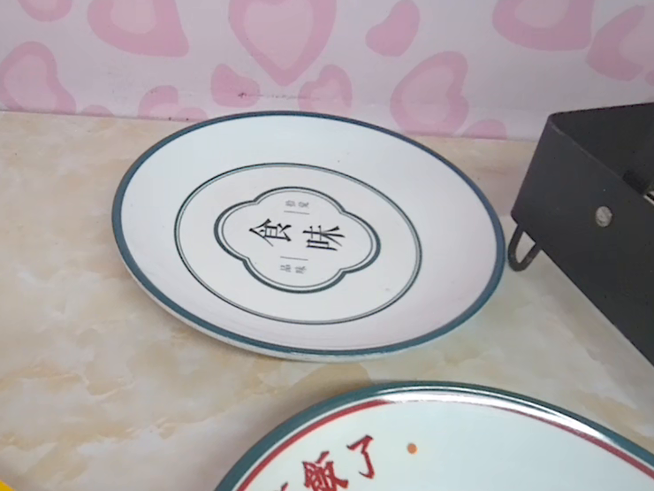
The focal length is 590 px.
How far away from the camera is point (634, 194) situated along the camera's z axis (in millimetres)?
266

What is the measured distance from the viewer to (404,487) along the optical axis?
217 mm

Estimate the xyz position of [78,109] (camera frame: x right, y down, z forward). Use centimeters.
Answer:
(-19.7, -9.8, 44.8)

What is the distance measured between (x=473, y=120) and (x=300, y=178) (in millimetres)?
176

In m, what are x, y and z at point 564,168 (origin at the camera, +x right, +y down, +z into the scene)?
(0.105, -0.031, 0.302)

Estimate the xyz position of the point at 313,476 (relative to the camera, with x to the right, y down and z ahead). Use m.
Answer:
(-0.006, 0.077, 0.206)

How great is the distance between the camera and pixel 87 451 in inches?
8.32

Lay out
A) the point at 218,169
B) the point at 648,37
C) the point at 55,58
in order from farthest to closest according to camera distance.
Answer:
the point at 648,37 → the point at 55,58 → the point at 218,169

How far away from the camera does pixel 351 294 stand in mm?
298

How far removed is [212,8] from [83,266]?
21.3 centimetres

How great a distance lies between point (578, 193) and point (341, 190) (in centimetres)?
12.8

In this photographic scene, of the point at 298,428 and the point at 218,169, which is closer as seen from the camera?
the point at 298,428

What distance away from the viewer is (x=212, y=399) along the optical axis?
0.241 m

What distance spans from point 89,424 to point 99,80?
0.295 metres

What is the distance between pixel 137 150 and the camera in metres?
0.382

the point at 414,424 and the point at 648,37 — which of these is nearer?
the point at 414,424

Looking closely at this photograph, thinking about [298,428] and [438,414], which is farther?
[438,414]

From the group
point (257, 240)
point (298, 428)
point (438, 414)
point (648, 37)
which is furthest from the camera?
point (648, 37)

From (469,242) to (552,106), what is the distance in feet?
0.683

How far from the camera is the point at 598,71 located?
476mm

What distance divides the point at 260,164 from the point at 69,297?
5.83 inches

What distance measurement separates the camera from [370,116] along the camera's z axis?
477mm

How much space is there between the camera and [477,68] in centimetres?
46.6
